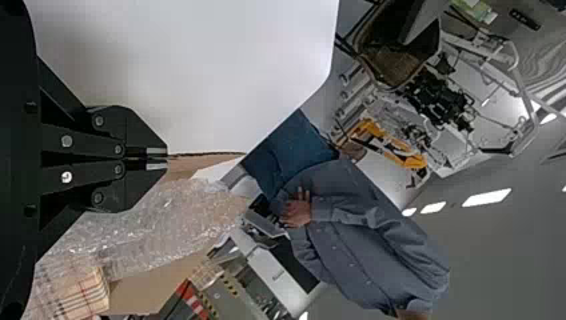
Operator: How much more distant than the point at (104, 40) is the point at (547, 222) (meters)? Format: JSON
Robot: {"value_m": 2.97}
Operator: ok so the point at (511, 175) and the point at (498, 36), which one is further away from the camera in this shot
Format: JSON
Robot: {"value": "point at (511, 175)"}
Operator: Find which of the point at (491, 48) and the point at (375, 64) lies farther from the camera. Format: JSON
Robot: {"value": "point at (491, 48)"}
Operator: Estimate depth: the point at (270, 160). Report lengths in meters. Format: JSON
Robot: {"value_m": 1.18}
